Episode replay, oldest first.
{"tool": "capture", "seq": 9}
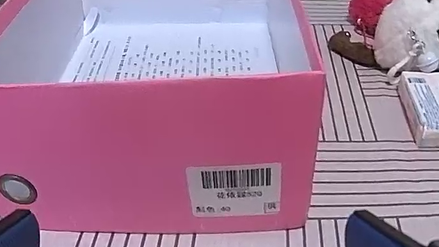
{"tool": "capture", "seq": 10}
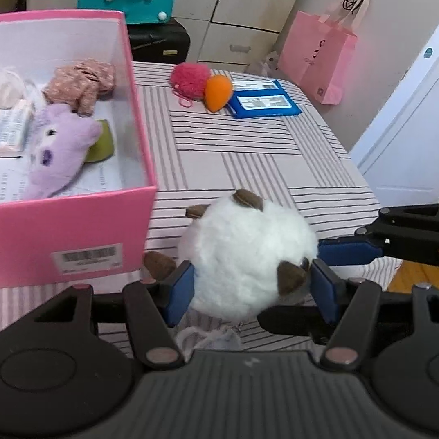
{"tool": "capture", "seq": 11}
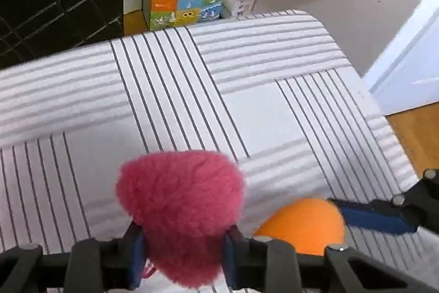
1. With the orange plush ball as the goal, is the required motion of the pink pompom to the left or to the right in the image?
right
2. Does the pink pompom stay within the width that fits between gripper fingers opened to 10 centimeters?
Yep
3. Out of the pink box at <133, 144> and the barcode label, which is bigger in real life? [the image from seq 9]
pink box
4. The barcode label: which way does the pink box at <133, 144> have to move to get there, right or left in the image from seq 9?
right
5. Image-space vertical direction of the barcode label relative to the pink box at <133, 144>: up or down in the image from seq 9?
down
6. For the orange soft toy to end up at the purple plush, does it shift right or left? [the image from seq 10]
left
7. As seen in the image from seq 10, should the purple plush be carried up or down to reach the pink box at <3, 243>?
down
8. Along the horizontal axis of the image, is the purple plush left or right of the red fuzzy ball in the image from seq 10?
left
